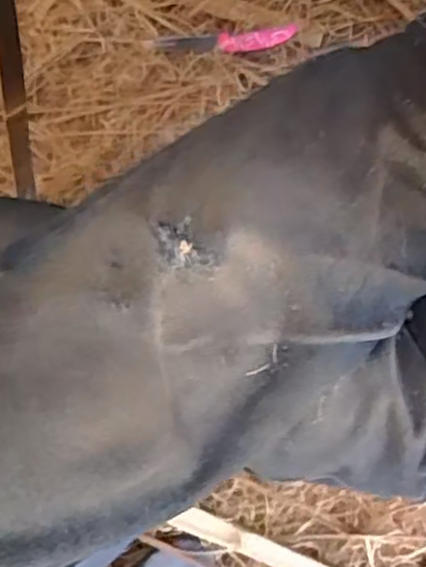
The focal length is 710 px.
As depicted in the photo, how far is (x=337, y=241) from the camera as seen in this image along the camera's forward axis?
0.343m

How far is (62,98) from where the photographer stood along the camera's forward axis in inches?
34.83

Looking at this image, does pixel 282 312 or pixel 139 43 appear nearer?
pixel 282 312

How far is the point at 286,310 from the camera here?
32.7 cm

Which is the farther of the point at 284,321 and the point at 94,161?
the point at 94,161

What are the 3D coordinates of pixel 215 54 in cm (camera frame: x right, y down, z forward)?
(0.3, -27.8, 84.2)

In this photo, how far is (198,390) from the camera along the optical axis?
0.314m

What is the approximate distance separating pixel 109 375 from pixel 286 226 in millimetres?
107

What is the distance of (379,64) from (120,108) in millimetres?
515

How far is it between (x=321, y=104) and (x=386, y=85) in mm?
47

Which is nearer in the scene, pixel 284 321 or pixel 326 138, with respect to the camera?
pixel 284 321

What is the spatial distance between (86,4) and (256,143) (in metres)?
0.587

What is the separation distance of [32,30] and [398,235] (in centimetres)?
63.8

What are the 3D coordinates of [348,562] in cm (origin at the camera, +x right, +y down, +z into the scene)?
(14.8, 30.0, 81.3)

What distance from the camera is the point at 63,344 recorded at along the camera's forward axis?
0.285 meters

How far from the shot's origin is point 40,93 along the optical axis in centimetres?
88.6

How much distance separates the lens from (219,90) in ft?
2.786

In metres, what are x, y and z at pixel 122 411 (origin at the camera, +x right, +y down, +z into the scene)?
(-0.035, 0.048, 0.286)

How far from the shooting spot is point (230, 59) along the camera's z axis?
843 millimetres

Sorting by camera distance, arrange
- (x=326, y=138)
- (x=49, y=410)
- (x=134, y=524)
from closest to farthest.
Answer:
(x=49, y=410), (x=134, y=524), (x=326, y=138)

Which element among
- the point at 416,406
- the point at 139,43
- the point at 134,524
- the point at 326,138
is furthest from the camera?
the point at 139,43

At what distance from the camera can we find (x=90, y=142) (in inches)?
34.18

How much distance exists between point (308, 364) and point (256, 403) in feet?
0.099
